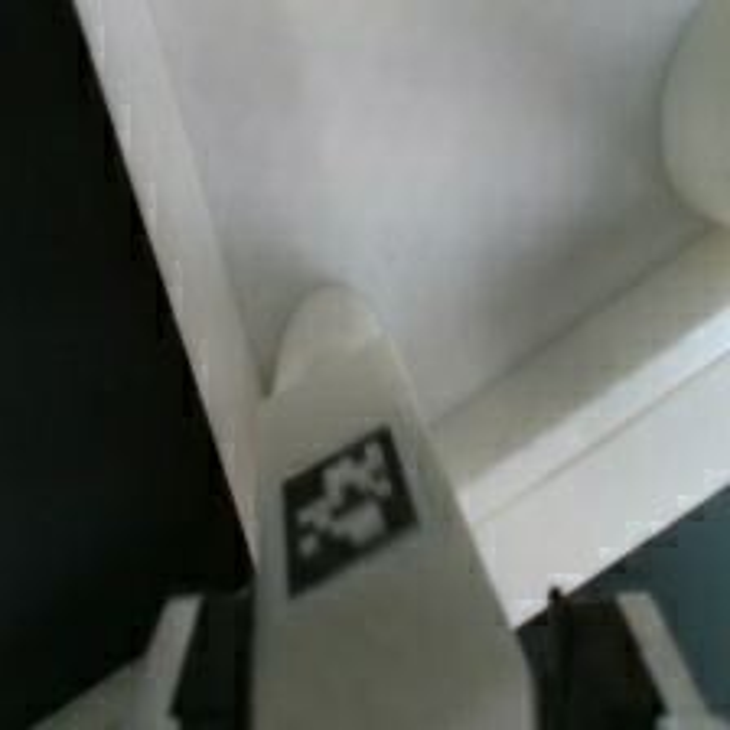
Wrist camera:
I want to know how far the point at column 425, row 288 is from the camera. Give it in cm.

14.8 cm

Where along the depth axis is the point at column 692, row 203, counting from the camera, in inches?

5.6 in

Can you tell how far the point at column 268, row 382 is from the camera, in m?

0.148 m

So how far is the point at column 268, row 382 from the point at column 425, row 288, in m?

0.048 m

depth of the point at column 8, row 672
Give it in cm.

16.0 cm

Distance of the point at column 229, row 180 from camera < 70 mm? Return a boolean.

false

